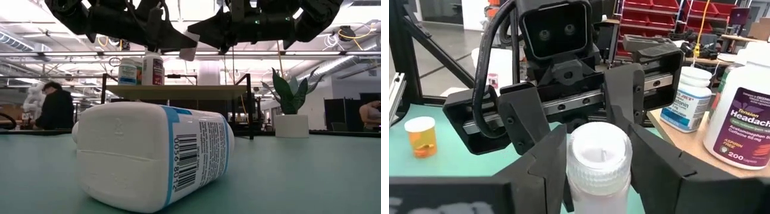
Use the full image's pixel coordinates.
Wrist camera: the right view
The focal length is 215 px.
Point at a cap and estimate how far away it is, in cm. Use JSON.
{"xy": [597, 154], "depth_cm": 9.6}
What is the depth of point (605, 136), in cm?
10.1
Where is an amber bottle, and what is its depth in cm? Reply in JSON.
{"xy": [419, 138], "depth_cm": 38.5}
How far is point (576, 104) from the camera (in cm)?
17.0
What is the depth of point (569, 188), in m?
0.106
